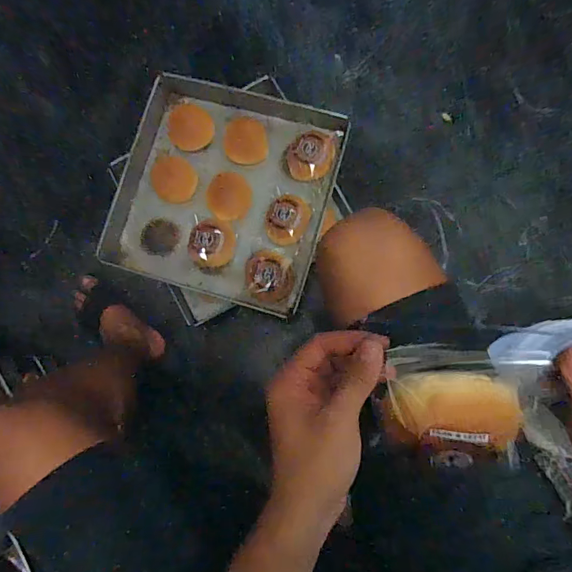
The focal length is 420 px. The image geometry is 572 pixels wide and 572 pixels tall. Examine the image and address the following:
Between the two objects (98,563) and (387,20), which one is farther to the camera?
(387,20)

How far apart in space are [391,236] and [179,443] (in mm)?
683

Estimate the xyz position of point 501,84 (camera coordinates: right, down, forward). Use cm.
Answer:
(42.5, -39.6, 84.8)

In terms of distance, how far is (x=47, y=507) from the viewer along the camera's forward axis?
0.726 meters

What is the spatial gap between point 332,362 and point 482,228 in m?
0.757

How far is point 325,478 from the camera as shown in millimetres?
274

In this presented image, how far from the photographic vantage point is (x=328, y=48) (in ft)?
3.269

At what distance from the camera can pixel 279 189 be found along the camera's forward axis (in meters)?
0.929

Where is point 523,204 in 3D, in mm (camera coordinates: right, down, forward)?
(482, -165, 870)

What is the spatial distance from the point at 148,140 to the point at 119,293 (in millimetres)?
343

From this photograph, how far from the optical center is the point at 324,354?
304mm

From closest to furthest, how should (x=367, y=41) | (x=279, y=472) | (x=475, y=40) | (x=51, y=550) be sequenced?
(x=279, y=472) → (x=51, y=550) → (x=475, y=40) → (x=367, y=41)

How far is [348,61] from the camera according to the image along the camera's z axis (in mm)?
996

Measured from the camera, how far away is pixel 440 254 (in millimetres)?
981

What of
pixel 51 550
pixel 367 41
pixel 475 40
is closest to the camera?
pixel 51 550

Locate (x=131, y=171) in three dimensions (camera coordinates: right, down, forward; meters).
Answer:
(-0.337, -0.249, 0.901)

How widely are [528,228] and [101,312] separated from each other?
35.67 inches

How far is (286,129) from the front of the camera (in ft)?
3.102

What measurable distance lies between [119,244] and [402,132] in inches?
27.57

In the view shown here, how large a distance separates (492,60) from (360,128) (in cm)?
30.1

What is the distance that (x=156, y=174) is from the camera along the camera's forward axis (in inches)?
36.09

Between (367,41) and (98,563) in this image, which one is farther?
(367,41)

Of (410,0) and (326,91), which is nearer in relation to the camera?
(410,0)
